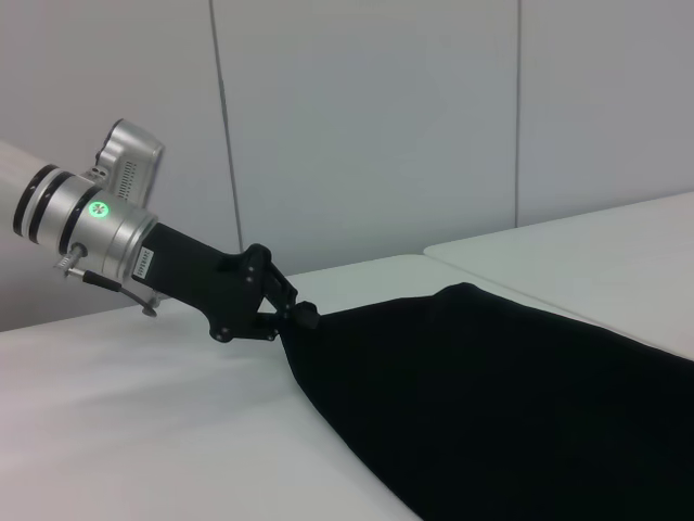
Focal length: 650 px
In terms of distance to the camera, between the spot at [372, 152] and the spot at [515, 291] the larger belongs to the spot at [372, 152].
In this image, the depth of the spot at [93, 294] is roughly 77 cm.
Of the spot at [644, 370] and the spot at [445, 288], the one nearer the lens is the spot at [644, 370].
